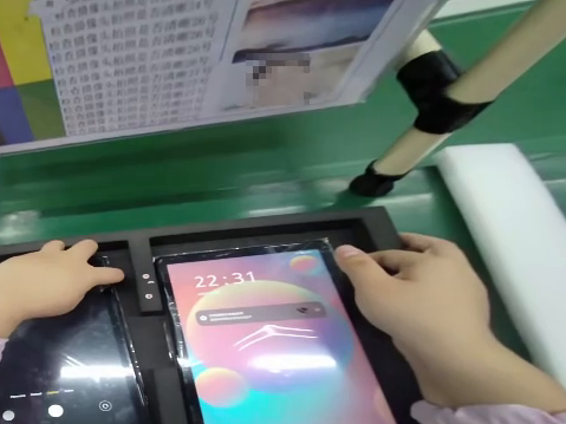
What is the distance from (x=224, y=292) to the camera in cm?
37.1

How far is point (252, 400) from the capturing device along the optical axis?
0.315m

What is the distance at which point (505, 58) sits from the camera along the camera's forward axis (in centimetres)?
37.6

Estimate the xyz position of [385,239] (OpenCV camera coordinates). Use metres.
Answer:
(0.082, 0.036, 0.435)

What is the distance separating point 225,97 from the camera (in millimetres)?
303

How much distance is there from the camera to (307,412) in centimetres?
32.5

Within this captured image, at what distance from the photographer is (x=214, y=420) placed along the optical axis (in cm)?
29.4

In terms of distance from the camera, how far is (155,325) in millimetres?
334

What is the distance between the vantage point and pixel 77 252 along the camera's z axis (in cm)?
29.6

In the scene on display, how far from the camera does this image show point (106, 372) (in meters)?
0.284
